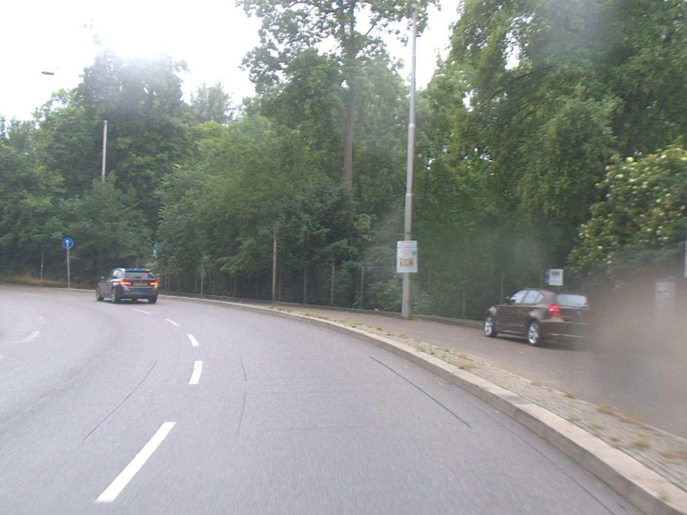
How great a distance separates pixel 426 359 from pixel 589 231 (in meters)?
12.1

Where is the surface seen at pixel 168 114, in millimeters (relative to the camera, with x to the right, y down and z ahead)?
(-14414, -11252, 70211)

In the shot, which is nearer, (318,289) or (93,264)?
(318,289)

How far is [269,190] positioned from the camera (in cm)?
4567

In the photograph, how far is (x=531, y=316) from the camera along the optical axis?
68.6ft

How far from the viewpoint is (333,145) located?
50.7 meters

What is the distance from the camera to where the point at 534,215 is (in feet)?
86.9

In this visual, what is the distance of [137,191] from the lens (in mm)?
64972

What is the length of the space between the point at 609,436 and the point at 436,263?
3202 cm

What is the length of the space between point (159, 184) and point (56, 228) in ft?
28.3

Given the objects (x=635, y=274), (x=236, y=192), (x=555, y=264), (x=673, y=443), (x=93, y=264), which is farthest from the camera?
(x=93, y=264)

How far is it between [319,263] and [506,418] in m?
33.5

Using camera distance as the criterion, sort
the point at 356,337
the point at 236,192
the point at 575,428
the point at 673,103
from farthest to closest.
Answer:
the point at 236,192, the point at 673,103, the point at 356,337, the point at 575,428

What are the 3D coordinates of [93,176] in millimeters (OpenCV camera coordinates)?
(-19361, -5967, 66534)

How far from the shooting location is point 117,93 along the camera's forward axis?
6590 cm

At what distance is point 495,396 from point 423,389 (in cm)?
166

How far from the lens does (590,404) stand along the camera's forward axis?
29.7ft

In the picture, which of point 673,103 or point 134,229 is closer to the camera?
point 673,103

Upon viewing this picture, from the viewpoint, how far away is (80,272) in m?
61.3

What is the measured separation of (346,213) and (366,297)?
14.0 feet

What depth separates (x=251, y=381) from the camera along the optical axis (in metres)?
12.0

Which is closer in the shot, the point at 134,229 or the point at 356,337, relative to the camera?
the point at 356,337

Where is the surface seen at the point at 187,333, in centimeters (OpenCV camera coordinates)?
(-380, 179, 2067)
